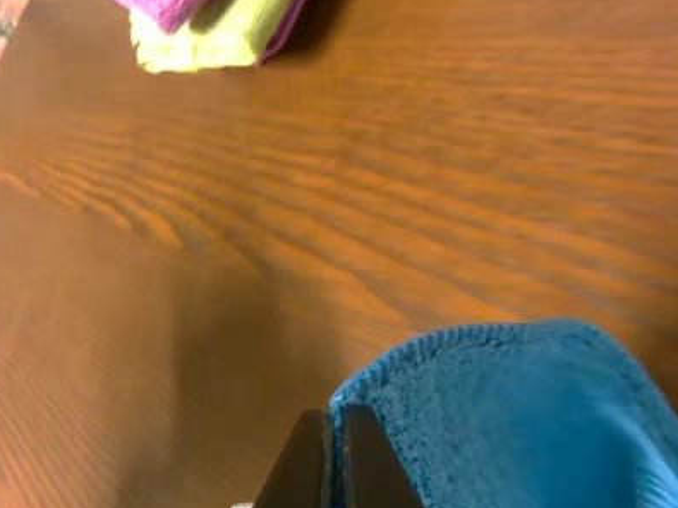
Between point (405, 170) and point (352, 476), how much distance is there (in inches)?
7.62

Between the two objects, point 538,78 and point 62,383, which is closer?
point 538,78

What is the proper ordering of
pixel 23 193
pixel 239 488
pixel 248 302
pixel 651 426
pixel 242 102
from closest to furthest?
pixel 651 426
pixel 239 488
pixel 248 302
pixel 242 102
pixel 23 193

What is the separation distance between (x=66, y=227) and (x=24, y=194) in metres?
0.102

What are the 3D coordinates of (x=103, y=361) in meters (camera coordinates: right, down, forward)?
(-0.143, 0.065, 0.336)

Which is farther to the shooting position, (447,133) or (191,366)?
(191,366)

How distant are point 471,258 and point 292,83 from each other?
161mm

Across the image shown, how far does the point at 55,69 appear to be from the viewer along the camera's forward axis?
547 millimetres

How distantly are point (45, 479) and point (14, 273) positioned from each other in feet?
0.623

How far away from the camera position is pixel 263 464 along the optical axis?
243 mm

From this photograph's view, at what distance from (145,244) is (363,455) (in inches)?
12.02

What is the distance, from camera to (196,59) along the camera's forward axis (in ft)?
1.010

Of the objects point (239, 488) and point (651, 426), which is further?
point (239, 488)

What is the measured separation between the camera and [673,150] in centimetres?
18.7

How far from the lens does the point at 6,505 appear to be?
13.66 inches

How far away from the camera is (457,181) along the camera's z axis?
0.763 ft

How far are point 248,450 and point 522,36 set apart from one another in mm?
218

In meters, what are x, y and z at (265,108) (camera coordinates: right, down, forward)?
(-0.043, -0.085, 0.325)

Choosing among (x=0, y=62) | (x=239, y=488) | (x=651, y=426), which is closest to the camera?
(x=651, y=426)

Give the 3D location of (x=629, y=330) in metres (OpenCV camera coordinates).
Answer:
(0.092, 0.024, 0.178)

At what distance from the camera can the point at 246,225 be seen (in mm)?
301

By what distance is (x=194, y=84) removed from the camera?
38.1 cm

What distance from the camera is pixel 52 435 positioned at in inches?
13.49
